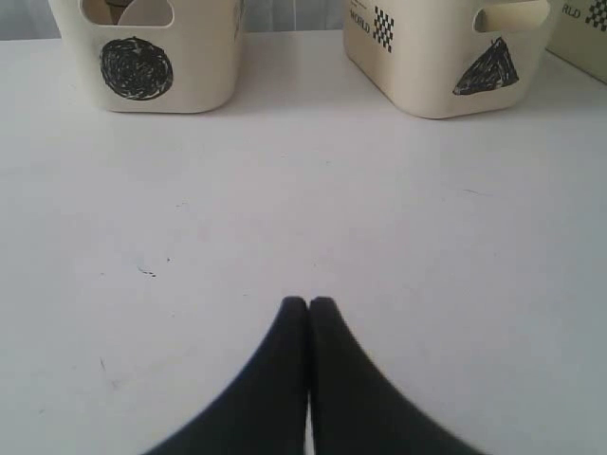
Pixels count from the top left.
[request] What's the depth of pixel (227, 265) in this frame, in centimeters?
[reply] 31 centimeters or so.
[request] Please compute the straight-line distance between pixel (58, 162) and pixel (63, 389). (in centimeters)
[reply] roughly 23 centimeters
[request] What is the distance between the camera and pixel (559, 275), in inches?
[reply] 12 inches.
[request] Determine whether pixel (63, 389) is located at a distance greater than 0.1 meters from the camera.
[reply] yes
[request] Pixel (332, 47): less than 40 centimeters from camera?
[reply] no
